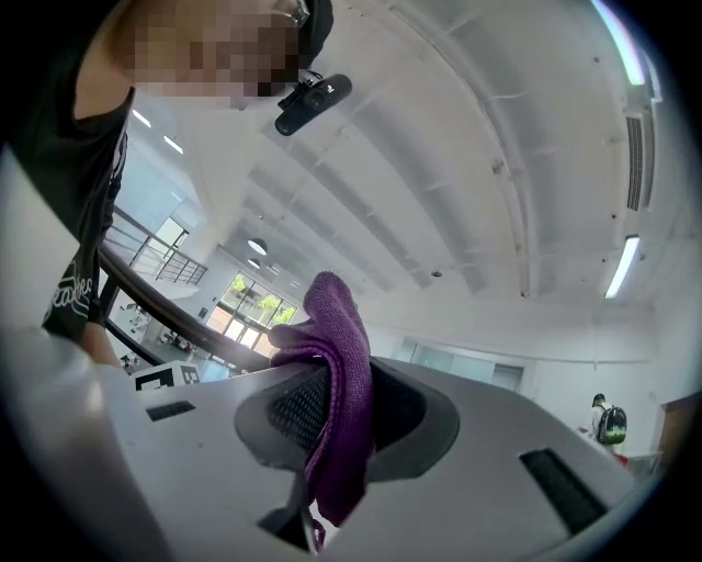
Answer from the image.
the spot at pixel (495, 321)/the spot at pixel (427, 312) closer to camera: the spot at pixel (495, 321)
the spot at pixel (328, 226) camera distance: 4.55 m
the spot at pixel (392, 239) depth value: 3.96 m
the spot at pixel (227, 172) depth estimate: 2.95 m
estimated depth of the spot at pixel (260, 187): 3.78 m
